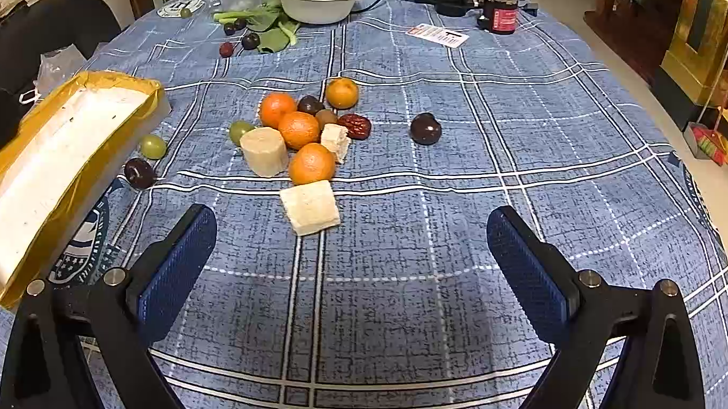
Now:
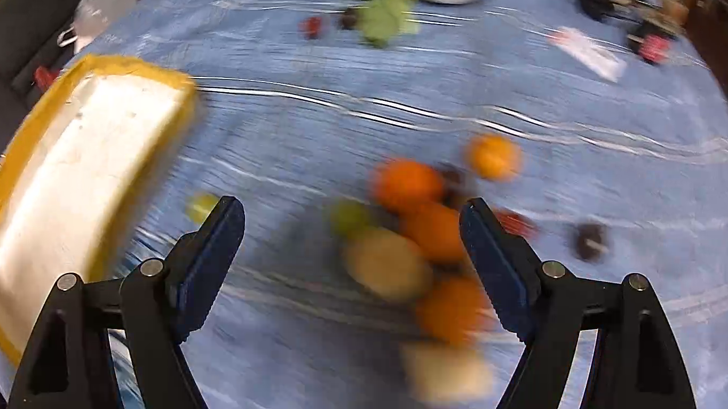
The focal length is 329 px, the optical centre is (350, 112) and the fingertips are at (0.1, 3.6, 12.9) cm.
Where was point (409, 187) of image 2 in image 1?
[275, 105]
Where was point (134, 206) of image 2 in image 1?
[108, 165]
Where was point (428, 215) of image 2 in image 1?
[291, 118]
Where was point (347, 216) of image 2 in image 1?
[241, 129]
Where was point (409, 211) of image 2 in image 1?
[279, 121]
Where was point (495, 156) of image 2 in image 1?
[339, 88]
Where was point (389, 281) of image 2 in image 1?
[262, 148]
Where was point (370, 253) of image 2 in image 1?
[248, 137]
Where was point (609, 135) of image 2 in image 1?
[445, 75]
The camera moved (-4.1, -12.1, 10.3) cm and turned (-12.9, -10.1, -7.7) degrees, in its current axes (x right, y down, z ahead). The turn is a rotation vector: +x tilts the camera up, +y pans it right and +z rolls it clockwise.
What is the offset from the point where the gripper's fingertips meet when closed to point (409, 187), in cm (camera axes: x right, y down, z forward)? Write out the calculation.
Same point in image 1: (275, 105)
Lens distortion: small
Corrected for the turn = (275, 105) rotated by (12.9, 10.1, 7.7) degrees = (339, 24)
Disparity in y = 24 - 187 = -163 px
Pixels from centre = 24 - 112 = -88 px
Depth = (focal length × move down - pixels from centre × move ahead) / disparity = (329 × (-12.1) - (-88) × 10.3) / (-163) = (-3980.9 - (-906.4)) / (-163) = -3074.5 / (-163) = 18.9 cm
Right of the camera = (x - centre x) × depth / focal length = (409 - 350) × 18.9 / 329 = 3.4 cm
Down from the camera = (y - centre y) × depth / focal length = (187 - 112) × 18.9 / 329 = 4.3 cm
Offset = (right, down, depth) - fingertips = (3.4, 4.3, 18.9) - (0.1, 3.6, 12.9) = (3.3, 0.7, 6.0) cm
Between the fingers? no
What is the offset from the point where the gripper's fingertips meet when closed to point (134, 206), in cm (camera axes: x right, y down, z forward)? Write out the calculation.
Same point in image 1: (108, 165)
Lens distortion: too large to triangulate
Depth ≈ 18.9 cm
Right of the camera ≈ -15.3 cm
Down from the camera ≈ 6.7 cm
Offset = (right, down, depth) - fingertips = (-15.3, 6.7, 18.9) - (0.1, 3.6, 12.9) = (-15.4, 3.1, 6.0) cm
Between the fingers? no
